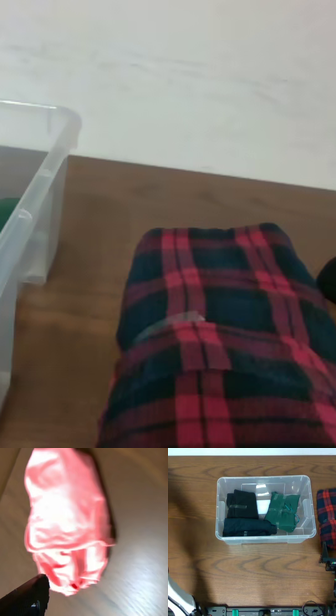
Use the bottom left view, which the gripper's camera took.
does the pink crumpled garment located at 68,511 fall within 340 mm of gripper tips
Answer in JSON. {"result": true}
